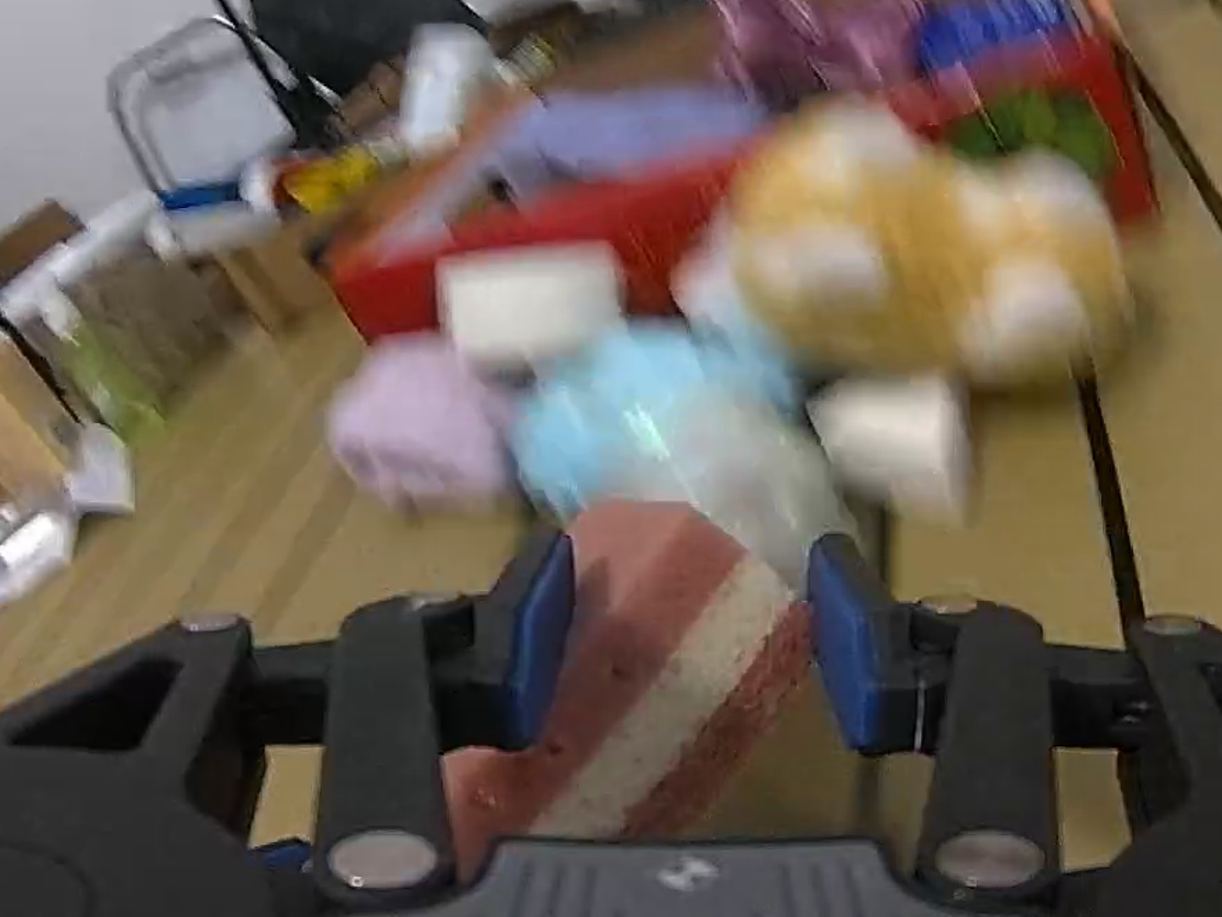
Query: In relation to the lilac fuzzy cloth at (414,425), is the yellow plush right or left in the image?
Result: right
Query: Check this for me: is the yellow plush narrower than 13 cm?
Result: yes
